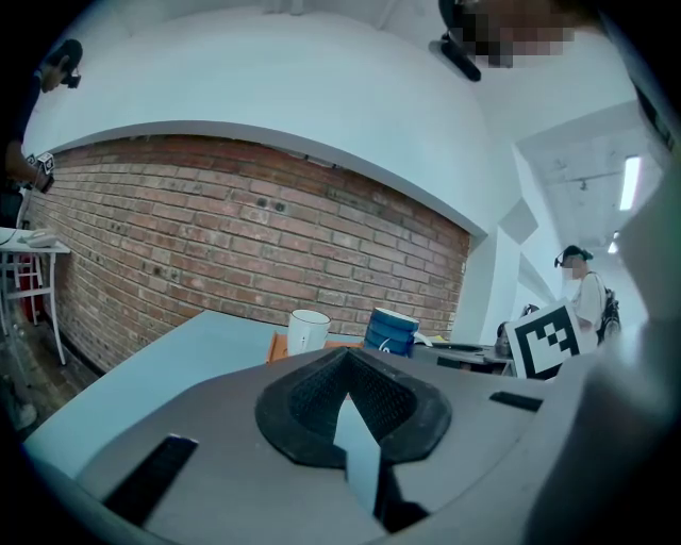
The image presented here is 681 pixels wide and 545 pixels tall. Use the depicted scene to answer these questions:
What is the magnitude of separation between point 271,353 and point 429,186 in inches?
30.29

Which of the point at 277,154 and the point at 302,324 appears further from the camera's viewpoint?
the point at 277,154

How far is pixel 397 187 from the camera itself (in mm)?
616

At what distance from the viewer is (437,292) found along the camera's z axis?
785mm

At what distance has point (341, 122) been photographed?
1.516 feet

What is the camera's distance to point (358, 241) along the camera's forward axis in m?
0.646

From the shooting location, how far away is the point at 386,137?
51.2cm

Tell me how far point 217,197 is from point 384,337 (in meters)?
0.703

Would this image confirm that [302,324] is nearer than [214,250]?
Yes

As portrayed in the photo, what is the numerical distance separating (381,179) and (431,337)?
807 mm

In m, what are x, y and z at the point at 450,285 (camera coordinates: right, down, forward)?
(0.612, 0.084, 0.813)

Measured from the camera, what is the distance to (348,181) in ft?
2.043

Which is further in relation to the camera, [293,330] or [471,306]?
[471,306]

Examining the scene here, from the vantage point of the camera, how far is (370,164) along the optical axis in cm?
51.4

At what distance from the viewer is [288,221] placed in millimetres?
568

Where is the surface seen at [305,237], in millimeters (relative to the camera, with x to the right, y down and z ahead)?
(-138, -125, 588)

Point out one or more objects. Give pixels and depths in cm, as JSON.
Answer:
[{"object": "white cup", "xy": [308, 330], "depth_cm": 25.5}, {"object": "blue cup", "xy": [392, 333], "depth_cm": 19.8}]

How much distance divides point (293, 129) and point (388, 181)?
407mm
